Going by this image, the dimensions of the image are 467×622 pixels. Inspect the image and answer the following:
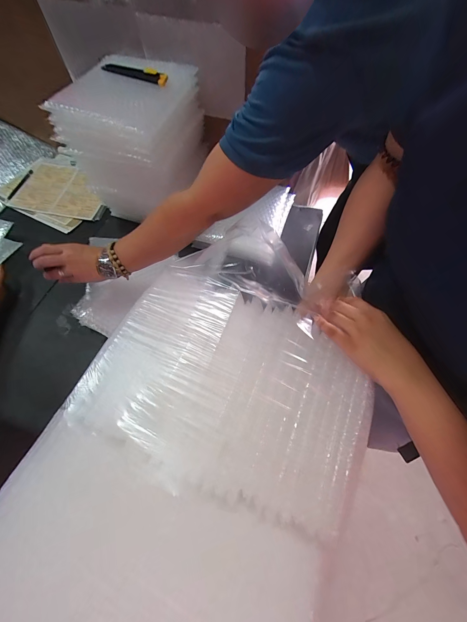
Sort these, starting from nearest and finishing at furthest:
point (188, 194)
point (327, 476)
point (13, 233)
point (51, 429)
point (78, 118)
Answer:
point (327, 476) < point (51, 429) < point (188, 194) < point (78, 118) < point (13, 233)

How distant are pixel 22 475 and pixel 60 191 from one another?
0.843 meters

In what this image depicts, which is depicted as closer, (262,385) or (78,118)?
(262,385)

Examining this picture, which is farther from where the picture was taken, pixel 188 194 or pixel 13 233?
pixel 13 233

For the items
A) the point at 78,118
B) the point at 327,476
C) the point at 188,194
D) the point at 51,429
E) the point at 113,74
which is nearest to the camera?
the point at 327,476

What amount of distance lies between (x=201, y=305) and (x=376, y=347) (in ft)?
0.717

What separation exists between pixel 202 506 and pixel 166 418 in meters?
0.096

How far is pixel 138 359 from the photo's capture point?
34.3 centimetres

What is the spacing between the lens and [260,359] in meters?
0.332

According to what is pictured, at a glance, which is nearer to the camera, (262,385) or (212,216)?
(262,385)

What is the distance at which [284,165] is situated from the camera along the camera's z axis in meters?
0.386

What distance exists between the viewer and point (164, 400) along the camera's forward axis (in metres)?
0.313

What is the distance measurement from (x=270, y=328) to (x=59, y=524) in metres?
0.315

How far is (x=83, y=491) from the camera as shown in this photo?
0.960 ft

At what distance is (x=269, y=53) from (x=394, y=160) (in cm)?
19.9

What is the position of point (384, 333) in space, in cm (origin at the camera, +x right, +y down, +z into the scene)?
(17.3, 2.6, 30.6)

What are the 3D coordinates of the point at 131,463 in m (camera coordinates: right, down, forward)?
(-0.114, 0.171, 0.298)

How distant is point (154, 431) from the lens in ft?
0.997

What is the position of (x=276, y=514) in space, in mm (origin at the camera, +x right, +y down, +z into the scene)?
(43, 206, 270)

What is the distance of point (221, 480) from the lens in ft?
0.938

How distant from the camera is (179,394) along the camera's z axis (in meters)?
0.314

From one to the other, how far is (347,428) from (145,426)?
0.759 ft

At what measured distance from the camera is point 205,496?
28.3 centimetres
